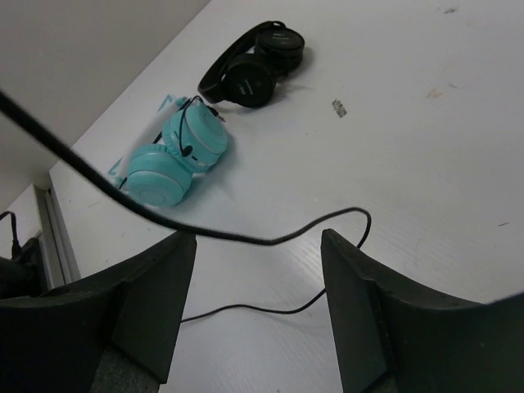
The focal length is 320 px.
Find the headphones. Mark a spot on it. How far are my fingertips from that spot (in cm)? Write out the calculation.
Where the fingertips would meet: pixel (256, 235), depth ≈ 14.9 cm
Headphones: pixel (241, 78), depth ≈ 41.1 cm
Forward = object depth - fingertip depth = 41.1 - 14.9 = 26.2 cm
Right of the fingertips ≈ -3.0 cm
Down from the fingertips ≈ -16.8 cm
Straight-line distance = √(forward² + right² + down²) = √(26.2² + (-3.0)² + (-16.8)²) = 31.3 cm
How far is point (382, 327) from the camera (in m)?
0.068
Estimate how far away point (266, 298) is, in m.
0.293
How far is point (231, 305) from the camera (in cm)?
30.7
